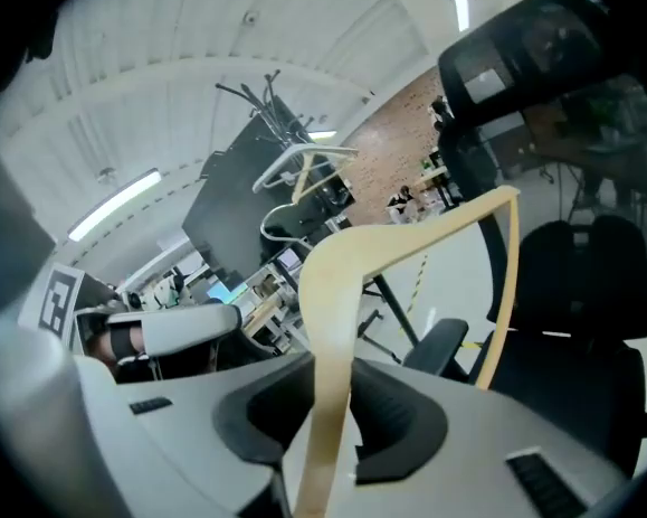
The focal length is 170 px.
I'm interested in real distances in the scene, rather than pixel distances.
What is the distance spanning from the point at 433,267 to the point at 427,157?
2499 mm

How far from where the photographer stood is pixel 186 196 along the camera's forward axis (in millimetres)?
2426

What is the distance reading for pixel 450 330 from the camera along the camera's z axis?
30.4cm

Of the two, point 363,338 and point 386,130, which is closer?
point 363,338

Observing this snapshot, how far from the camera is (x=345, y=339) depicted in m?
0.104

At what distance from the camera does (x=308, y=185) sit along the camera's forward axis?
24.42 inches

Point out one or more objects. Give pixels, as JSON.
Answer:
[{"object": "wooden hanger", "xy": [334, 269]}]

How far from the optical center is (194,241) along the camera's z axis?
4.012 feet

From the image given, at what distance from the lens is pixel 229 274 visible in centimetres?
123.6

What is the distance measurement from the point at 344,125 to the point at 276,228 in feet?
12.984

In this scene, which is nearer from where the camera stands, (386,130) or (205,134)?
(205,134)

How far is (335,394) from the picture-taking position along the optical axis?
0.310ft

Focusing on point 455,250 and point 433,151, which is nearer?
point 455,250

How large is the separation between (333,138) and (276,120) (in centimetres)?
383.4

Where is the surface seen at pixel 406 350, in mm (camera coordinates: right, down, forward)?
(574, 640, 1007)

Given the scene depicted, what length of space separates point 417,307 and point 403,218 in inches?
105.78

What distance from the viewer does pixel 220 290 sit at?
1512 mm

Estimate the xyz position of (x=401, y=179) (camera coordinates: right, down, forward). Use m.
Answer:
(1.755, -1.830, 3.448)
